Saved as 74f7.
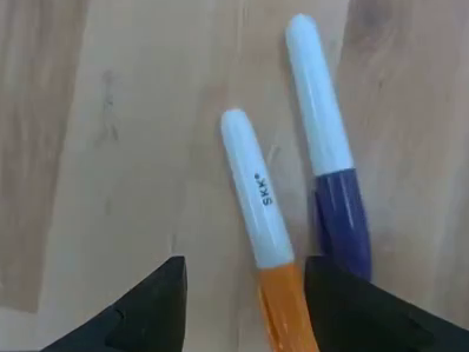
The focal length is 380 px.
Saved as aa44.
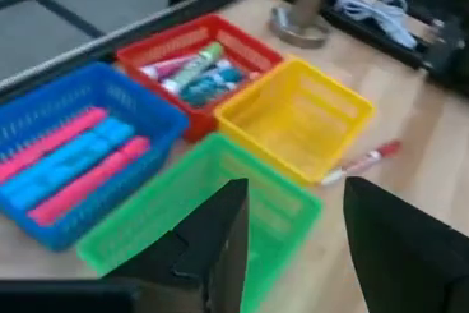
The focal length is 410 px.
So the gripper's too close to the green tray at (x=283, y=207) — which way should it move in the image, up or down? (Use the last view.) Up.
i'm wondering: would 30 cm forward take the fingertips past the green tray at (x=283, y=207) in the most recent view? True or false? True.
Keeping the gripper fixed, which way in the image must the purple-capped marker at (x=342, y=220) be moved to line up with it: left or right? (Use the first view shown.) Left.
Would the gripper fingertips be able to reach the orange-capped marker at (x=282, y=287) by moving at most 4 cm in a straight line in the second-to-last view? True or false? True.
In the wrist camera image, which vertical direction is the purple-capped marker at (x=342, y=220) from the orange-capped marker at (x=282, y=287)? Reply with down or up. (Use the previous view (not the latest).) Up.
